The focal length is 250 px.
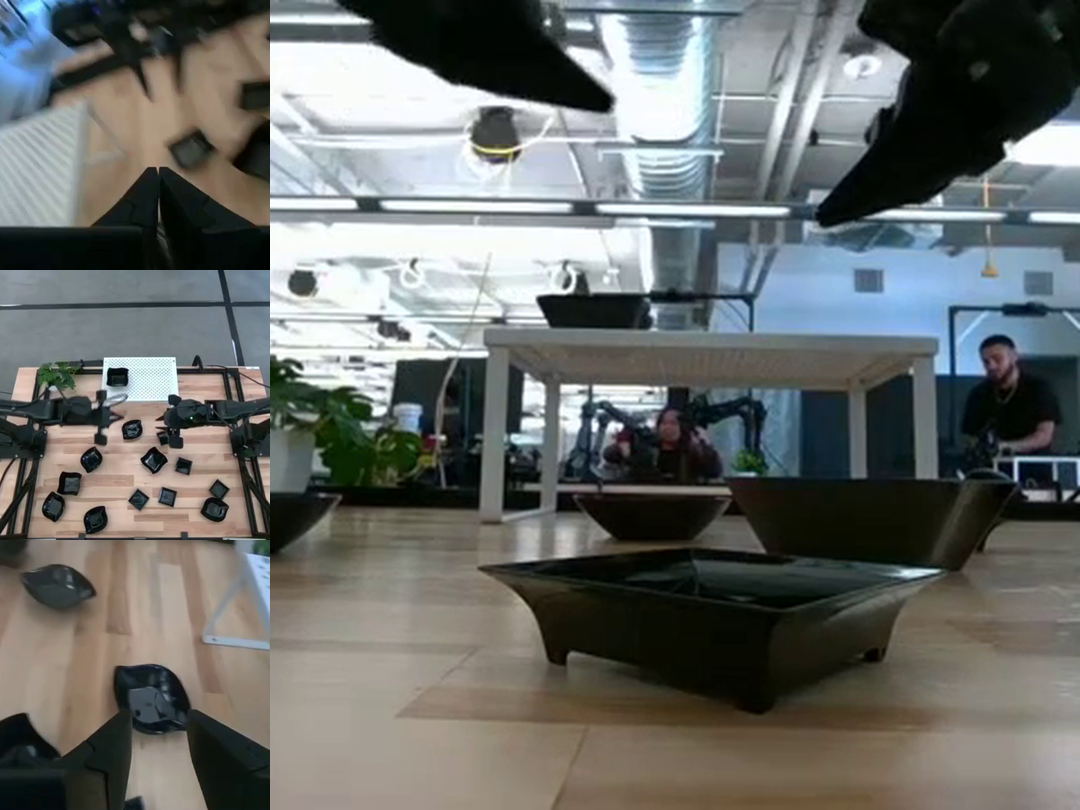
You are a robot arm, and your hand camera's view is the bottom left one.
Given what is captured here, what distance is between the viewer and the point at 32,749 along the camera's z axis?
0.825 feet

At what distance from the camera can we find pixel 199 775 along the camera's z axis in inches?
3.59

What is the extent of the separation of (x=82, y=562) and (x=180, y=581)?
0.174 m

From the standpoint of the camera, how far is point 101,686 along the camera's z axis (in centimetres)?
31.5

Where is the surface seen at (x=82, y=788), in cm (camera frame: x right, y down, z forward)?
(-0.9, 1.9, 4.2)

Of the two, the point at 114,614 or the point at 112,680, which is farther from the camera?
the point at 114,614

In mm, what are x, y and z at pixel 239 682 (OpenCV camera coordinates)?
(147, 10, 356)

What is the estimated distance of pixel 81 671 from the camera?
1.052 ft

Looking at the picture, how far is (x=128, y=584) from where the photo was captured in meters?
0.423

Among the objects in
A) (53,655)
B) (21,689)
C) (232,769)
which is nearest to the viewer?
(232,769)

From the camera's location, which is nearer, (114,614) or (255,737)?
(255,737)

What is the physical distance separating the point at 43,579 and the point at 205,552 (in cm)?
33.3

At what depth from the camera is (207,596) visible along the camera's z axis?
1.455 ft

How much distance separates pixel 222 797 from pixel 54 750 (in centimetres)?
19.7

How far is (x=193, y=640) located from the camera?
383 millimetres

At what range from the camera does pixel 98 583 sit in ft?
1.348

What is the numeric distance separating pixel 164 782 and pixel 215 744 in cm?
21.3

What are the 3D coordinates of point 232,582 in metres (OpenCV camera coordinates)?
(0.185, -0.176, 0.478)

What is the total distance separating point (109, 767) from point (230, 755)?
32 mm

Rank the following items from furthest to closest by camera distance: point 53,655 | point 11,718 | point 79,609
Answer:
point 79,609 > point 53,655 > point 11,718

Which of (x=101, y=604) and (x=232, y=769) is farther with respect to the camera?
(x=101, y=604)

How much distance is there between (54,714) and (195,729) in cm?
22.5

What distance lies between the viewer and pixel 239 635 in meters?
0.405
